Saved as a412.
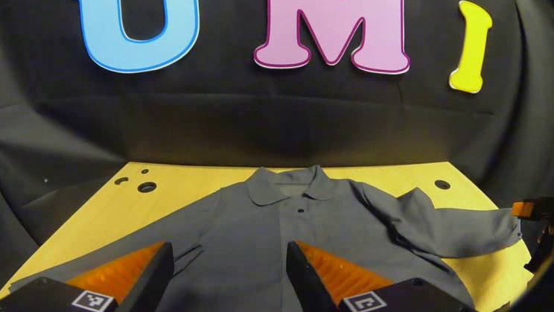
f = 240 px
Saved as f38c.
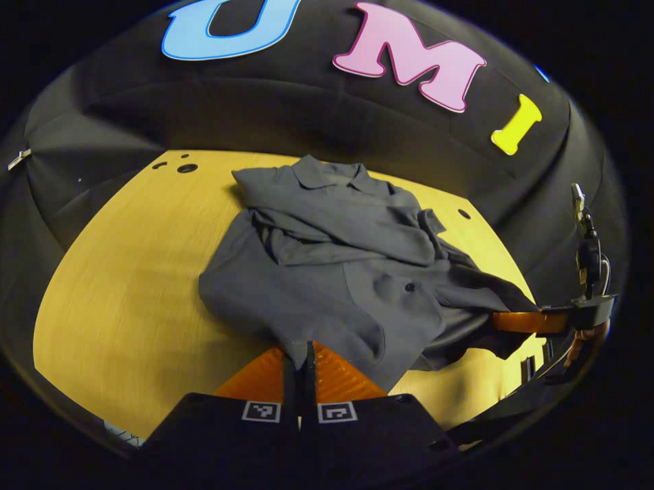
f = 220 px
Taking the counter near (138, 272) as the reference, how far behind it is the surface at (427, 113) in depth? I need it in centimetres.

About 19.5 centimeters

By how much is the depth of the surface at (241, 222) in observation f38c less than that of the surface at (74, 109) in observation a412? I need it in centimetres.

16.9 centimeters

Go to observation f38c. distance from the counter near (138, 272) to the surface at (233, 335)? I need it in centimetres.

About 17.1 centimeters

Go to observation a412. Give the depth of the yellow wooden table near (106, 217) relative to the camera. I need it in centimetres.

About 42.9 centimeters

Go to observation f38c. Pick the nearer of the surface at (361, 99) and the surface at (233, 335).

The surface at (233, 335)

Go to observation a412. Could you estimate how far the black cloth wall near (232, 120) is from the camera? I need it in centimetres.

About 55.0 centimeters

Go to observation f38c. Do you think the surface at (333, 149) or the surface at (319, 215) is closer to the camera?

The surface at (319, 215)

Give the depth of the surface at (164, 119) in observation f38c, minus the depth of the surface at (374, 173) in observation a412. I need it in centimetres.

-27.6 centimeters

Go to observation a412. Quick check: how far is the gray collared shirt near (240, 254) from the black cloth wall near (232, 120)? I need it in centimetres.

About 34.0 centimeters

